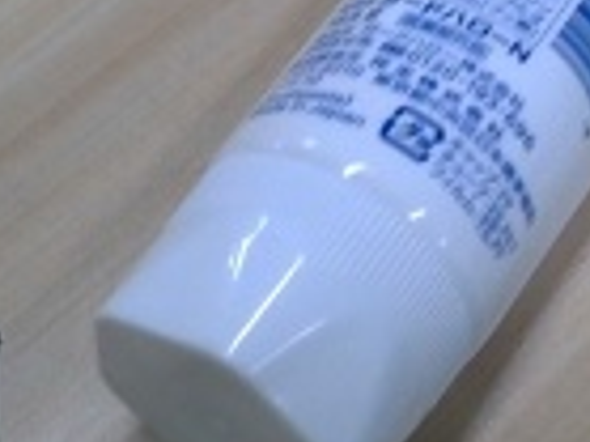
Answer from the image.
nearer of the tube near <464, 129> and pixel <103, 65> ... the tube near <464, 129>
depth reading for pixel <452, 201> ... 101 millimeters
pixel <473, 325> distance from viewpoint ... 103 millimeters
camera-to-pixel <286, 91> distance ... 110 millimeters
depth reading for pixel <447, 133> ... 104 millimeters
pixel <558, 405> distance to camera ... 129 millimeters
